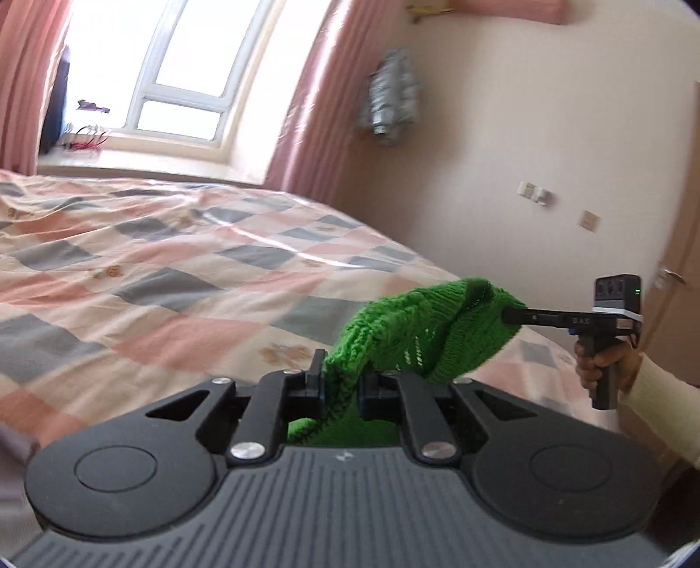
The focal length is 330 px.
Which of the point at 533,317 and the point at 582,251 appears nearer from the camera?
the point at 533,317

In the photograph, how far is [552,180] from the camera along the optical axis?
146.6 cm

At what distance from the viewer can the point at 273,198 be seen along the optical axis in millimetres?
1269

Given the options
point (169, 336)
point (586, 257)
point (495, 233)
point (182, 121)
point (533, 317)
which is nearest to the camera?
point (533, 317)

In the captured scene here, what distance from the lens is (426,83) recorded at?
75.55 inches

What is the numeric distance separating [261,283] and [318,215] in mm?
672

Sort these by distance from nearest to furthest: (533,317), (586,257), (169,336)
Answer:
1. (533,317)
2. (169,336)
3. (586,257)

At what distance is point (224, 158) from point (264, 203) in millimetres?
1607

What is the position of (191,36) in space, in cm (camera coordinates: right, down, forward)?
(-118.8, -187.8, 178.5)

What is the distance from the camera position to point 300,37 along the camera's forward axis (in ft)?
5.889

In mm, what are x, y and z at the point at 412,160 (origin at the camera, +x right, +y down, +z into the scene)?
(464, -799, 2081)

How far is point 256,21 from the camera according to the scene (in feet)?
6.509

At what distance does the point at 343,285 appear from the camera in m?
0.676

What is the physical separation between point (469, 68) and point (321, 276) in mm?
1921

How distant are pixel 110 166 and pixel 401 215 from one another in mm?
1872

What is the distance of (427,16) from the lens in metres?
1.852

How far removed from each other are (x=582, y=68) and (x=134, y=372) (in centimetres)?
230.2

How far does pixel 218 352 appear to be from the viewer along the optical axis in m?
0.396

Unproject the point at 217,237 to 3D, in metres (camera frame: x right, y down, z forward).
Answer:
(-0.312, -0.098, 0.750)

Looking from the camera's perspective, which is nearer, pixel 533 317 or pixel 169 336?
pixel 533 317

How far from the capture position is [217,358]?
1.265ft

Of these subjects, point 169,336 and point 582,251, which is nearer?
point 169,336

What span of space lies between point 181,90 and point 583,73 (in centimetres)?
279.5
